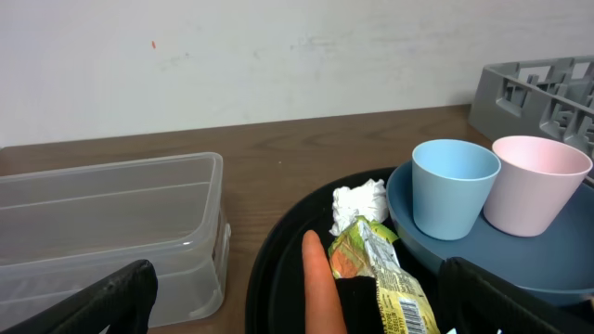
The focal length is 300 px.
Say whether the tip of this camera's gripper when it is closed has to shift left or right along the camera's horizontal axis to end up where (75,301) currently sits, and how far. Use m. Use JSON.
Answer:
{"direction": "left", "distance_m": 0.048}

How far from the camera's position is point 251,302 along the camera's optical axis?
249 millimetres

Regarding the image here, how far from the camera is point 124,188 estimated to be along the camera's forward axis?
12.40 inches

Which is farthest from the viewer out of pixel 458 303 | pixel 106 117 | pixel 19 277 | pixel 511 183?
pixel 106 117

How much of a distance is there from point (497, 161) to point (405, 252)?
0.392 feet

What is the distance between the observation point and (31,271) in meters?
0.194

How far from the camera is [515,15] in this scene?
548 millimetres

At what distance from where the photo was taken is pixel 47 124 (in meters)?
0.583

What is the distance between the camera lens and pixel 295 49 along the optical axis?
21.61 inches

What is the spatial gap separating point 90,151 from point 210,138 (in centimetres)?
22.4

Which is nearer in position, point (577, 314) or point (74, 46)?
point (577, 314)

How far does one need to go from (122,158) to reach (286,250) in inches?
15.00

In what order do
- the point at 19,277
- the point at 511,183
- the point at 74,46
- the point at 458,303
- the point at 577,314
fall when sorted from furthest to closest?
the point at 74,46 → the point at 511,183 → the point at 577,314 → the point at 19,277 → the point at 458,303

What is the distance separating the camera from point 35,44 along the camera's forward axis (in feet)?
1.669

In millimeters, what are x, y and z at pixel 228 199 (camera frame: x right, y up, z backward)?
(-95, -42, -407)

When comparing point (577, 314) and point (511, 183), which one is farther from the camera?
point (511, 183)

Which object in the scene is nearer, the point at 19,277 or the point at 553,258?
the point at 19,277

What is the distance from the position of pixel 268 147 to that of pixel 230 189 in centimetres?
12.8

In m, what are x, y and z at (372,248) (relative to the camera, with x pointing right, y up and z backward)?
(0.063, -0.069, -0.258)

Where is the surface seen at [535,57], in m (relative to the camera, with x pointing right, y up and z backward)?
(0.466, 0.219, -0.589)

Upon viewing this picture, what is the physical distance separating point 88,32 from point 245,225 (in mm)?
445

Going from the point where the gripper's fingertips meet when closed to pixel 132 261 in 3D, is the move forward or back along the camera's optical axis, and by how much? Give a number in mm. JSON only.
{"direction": "forward", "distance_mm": 106}

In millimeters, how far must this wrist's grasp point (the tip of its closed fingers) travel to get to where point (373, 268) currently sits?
162

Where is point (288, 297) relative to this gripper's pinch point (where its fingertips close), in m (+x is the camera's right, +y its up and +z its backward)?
(-0.009, -0.082, -0.173)

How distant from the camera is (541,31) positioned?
566mm

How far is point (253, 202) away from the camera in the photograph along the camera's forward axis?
1.302 feet

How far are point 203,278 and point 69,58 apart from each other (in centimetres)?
51.9
